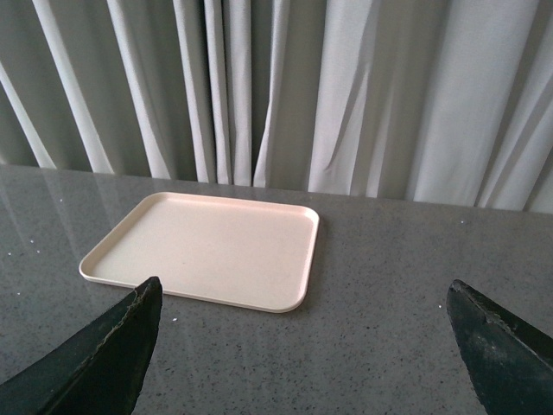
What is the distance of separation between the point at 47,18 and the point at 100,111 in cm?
16.3

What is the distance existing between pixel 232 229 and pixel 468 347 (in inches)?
18.71

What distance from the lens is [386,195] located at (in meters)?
0.639

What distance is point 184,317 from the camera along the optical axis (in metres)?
0.399

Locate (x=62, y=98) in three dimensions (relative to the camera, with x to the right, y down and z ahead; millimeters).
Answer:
(-424, -225, 676)

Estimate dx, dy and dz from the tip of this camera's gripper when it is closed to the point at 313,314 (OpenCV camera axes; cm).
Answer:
(3.5, 9.7, 30.2)

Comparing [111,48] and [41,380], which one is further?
[111,48]

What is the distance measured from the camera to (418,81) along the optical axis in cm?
52.5

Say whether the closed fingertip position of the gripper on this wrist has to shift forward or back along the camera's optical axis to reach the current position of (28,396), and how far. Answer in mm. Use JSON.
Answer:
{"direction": "back", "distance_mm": 42}

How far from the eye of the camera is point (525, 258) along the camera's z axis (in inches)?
19.18

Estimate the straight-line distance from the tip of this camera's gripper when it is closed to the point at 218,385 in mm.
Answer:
278

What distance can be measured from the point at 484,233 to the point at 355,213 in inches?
7.96

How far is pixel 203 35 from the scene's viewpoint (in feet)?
1.765

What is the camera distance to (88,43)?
598 millimetres

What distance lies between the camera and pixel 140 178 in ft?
2.329

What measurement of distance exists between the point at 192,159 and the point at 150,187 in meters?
0.098

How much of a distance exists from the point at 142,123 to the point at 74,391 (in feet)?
2.114

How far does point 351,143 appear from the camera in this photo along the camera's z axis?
56.3 cm

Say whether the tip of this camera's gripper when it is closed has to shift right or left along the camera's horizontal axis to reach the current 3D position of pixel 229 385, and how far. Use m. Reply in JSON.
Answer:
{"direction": "left", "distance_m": 0.053}

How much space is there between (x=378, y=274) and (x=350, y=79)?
27.7 centimetres

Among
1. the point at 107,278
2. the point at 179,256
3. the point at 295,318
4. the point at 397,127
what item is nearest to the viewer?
the point at 295,318

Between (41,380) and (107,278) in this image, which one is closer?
(41,380)

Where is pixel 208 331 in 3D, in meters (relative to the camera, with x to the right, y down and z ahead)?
(-0.076, 0.134, 0.382)

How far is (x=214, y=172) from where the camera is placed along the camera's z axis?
2.235 ft

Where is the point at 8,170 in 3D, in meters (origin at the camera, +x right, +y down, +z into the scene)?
(-0.586, -0.089, 0.744)

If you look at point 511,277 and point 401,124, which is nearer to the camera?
point 511,277

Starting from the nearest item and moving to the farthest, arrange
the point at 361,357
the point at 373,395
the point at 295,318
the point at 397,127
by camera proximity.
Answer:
the point at 373,395, the point at 361,357, the point at 295,318, the point at 397,127
